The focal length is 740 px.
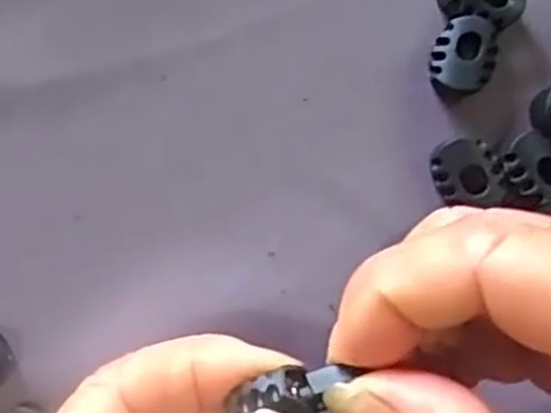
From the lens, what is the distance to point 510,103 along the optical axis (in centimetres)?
23.7

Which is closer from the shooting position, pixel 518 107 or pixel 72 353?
pixel 72 353

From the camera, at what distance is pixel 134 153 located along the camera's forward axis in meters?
0.217

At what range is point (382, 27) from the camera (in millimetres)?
231

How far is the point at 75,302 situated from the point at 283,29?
4.07 inches

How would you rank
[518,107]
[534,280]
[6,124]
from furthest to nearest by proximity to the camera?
[518,107]
[6,124]
[534,280]

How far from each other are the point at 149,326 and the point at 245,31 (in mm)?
93

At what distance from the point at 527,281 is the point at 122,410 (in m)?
0.088

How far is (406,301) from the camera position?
15.6 centimetres

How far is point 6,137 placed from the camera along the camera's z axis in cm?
21.0

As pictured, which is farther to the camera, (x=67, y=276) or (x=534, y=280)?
(x=67, y=276)

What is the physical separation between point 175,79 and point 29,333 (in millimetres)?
88

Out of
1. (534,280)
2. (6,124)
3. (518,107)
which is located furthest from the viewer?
(518,107)

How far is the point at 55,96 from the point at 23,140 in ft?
0.055

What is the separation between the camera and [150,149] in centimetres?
21.8

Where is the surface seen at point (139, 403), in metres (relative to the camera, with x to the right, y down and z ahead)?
(-0.032, 0.045, 0.170)

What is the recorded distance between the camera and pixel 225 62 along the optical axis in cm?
22.3

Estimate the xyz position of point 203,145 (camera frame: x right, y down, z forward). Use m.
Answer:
(-0.022, -0.018, 0.220)

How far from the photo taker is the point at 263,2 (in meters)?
0.227

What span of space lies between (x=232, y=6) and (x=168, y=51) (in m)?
0.024

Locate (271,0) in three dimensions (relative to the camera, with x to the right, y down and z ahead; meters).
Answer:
(-0.002, -0.063, 0.227)

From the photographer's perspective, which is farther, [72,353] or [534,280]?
[72,353]

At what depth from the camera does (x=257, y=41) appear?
0.225 meters
